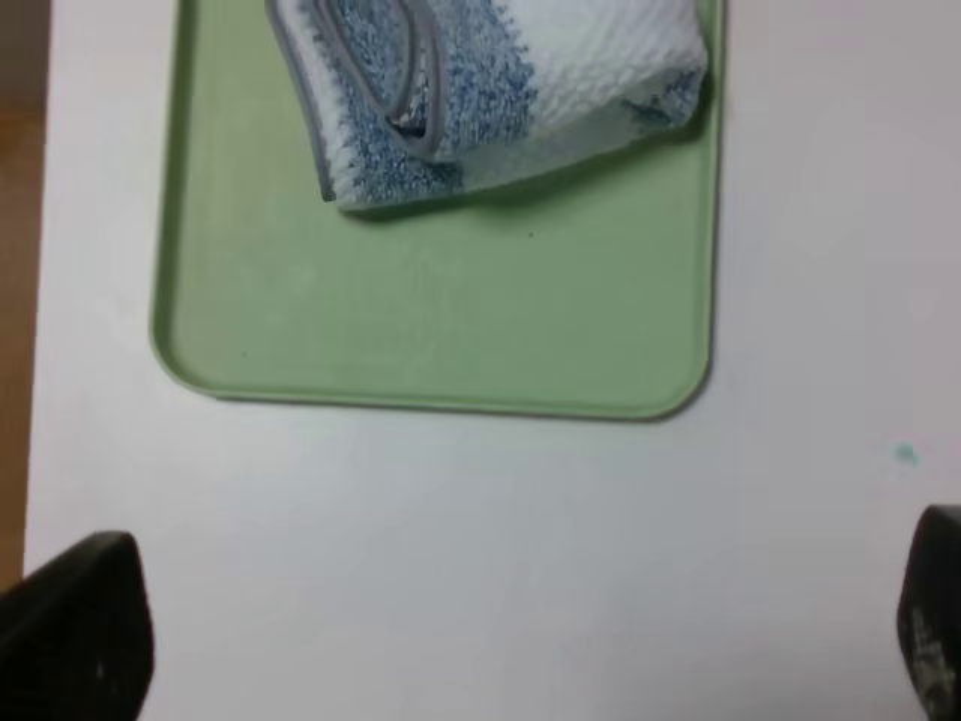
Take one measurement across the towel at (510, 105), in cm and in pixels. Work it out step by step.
Physical size ≈ 17.6 cm
Endpoints: (302, 105), (695, 105)
Size in the image = 695 − 302 = 393 px
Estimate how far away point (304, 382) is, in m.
0.439
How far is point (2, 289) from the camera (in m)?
0.948
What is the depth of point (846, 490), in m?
0.427
